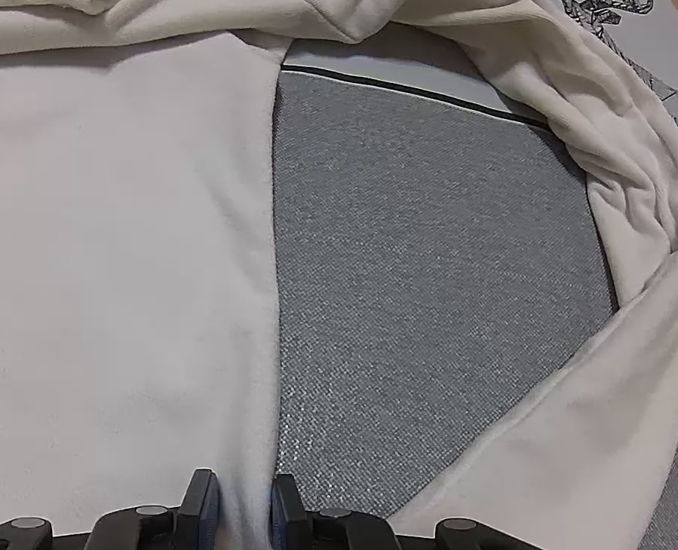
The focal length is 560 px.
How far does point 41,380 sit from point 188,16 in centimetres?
16.7

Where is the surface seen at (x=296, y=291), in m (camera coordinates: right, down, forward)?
(-0.014, 0.006, 0.187)

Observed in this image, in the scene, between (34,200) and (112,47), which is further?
(112,47)

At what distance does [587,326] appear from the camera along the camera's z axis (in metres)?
0.203

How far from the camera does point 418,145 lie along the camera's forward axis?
0.750 ft

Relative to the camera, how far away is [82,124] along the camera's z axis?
0.202 metres

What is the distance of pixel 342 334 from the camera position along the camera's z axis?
0.597ft

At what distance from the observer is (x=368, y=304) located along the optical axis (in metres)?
0.189

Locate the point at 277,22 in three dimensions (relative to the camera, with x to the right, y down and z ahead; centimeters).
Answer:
(-2.4, -11.4, 23.5)

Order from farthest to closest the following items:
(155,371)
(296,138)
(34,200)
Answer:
1. (296,138)
2. (34,200)
3. (155,371)

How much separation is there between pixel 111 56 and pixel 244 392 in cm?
16.7

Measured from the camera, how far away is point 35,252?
17.3cm

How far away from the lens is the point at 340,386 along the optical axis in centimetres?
17.3

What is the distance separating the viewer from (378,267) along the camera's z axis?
197 millimetres

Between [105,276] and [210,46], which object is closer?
[105,276]

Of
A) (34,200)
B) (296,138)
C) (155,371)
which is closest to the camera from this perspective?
(155,371)

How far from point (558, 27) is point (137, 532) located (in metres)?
0.252

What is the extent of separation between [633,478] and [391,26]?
0.744ft

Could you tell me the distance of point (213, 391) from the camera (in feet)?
0.533

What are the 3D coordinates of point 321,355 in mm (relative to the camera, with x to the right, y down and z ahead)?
(-5, 25, 177)

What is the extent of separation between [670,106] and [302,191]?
0.813 feet

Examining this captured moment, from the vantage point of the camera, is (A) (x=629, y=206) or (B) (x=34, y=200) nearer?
(B) (x=34, y=200)

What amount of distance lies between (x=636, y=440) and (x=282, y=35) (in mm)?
218
